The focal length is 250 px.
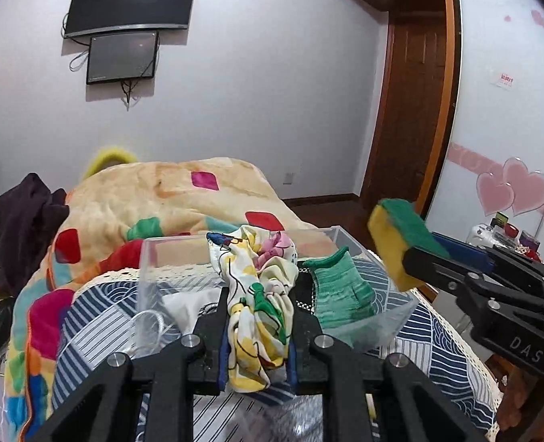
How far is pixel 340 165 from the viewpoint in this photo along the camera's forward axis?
2.19m

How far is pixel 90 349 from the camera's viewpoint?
17.2cm

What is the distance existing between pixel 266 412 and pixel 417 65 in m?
2.34

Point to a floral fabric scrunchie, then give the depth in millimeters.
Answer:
(256, 294), 102 millimeters

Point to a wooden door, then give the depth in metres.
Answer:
(411, 94), 1.637 metres

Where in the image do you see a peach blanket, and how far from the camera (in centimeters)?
[162, 198], 62.6 centimeters

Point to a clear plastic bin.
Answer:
(162, 250)

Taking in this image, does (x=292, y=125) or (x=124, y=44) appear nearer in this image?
(x=124, y=44)

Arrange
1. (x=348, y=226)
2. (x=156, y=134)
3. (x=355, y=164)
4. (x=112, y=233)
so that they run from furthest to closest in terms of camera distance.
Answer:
(x=355, y=164) > (x=348, y=226) > (x=156, y=134) > (x=112, y=233)

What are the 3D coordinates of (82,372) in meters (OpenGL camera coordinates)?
(-0.176, -0.141, -0.146)

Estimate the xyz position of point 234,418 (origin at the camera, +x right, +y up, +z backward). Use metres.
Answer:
(-0.028, -0.162, -0.154)

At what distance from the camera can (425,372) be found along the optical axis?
0.20 meters

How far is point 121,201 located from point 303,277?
0.55 meters

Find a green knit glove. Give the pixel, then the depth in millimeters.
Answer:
[339,294], 240 millimeters

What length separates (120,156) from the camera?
1.21m

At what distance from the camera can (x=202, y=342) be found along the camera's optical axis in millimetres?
75

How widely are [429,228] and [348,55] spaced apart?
1.51 metres

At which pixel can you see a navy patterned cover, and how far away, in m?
(439, 354), 0.222 m

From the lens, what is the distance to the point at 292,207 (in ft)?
6.77

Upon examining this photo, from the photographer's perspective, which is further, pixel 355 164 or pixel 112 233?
pixel 355 164

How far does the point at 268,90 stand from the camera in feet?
4.97

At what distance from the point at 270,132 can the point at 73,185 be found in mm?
1368

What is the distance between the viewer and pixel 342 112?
1906mm
